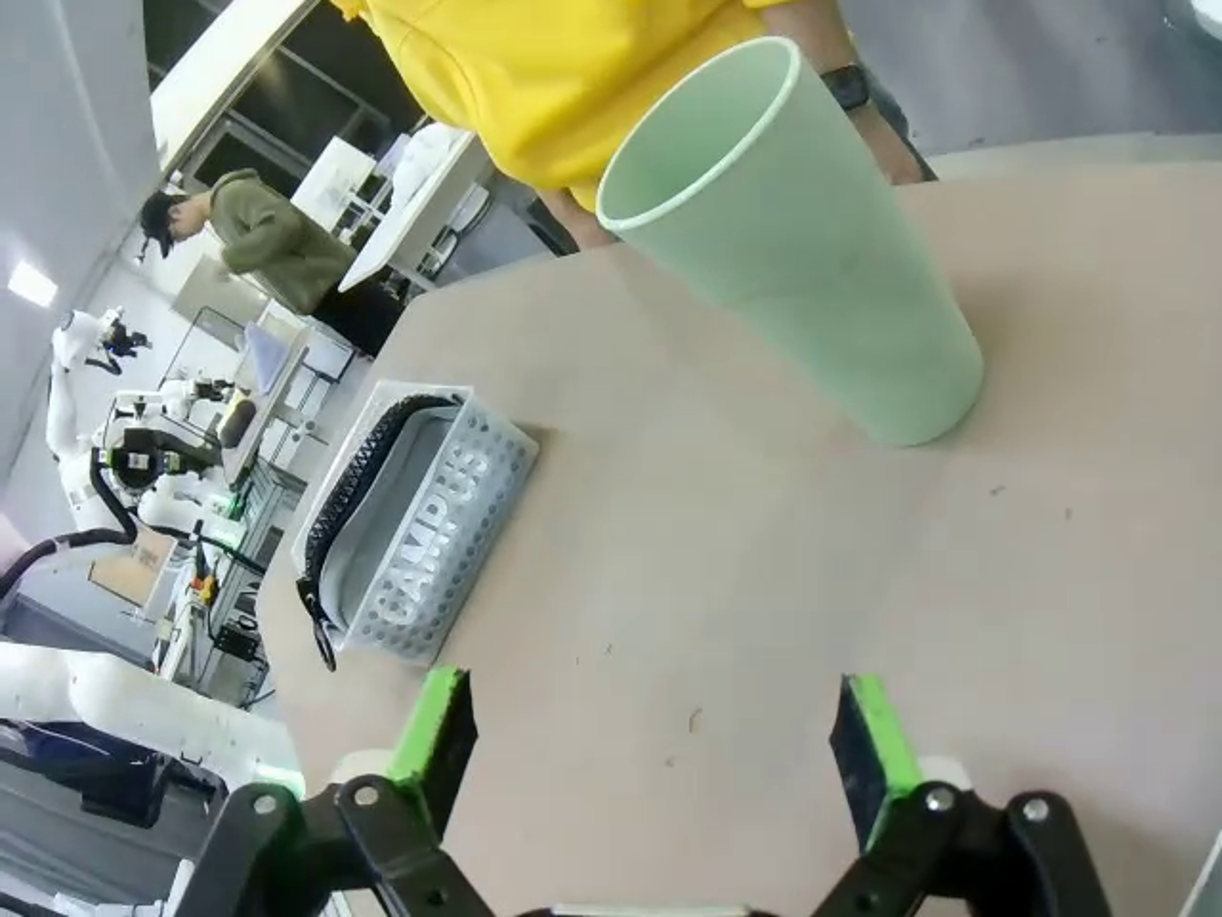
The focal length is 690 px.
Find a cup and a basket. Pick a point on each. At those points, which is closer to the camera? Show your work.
Cup: pixel (745, 182), depth ≈ 17.4 cm
Basket: pixel (472, 482), depth ≈ 49.3 cm
Compare the depths: 17.4 < 49.3
Closer to the camera: cup
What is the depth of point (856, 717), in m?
0.118
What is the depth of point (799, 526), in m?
0.305
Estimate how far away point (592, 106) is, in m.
0.554
